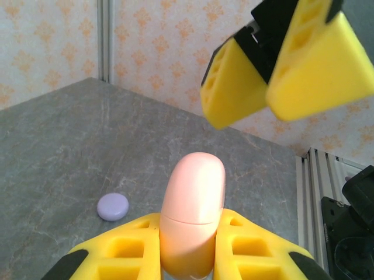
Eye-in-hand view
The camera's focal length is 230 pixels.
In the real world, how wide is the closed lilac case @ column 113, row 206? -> about 5.0 cm
